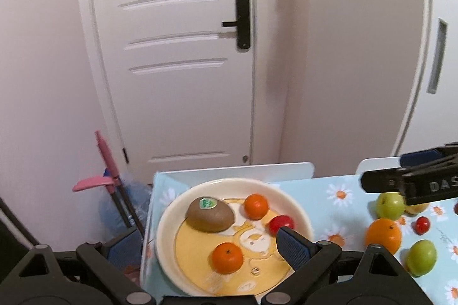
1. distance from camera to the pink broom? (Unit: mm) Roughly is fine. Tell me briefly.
465 millimeters, roughly.
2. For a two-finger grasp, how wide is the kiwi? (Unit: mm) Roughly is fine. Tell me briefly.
Something like 67 millimeters.
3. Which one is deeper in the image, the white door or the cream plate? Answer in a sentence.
It's the white door.
